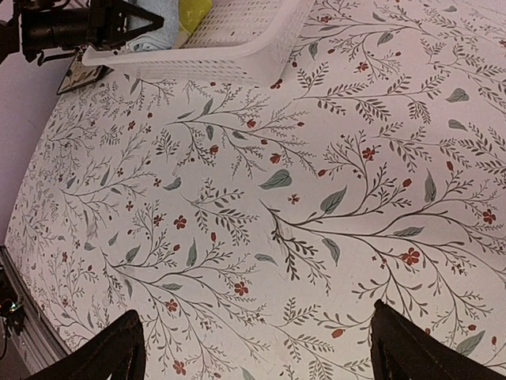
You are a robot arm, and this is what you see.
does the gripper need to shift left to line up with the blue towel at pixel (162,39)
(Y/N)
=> Y
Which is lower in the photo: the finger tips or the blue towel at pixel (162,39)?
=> the finger tips
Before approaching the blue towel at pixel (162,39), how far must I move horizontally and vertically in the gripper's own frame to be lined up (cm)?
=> 12.7 cm left, then 13.8 cm up
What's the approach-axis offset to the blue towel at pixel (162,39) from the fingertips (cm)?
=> 31.7 cm
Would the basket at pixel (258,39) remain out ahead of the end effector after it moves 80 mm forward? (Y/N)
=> Y
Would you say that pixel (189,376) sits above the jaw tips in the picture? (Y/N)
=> N
